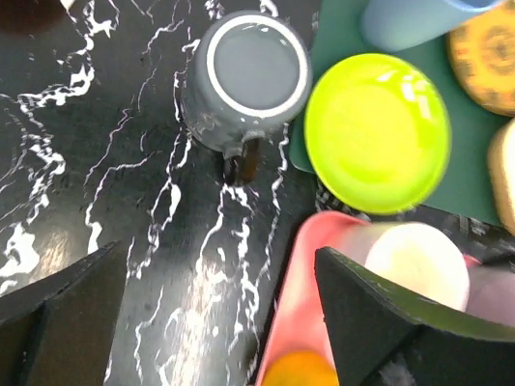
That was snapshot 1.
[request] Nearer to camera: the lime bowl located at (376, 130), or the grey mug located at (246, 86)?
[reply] The grey mug
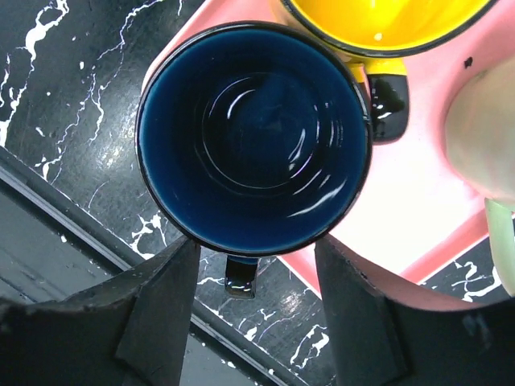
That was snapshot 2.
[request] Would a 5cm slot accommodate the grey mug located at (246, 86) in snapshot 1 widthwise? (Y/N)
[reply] N
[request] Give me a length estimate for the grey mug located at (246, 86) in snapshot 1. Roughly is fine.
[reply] ~11cm
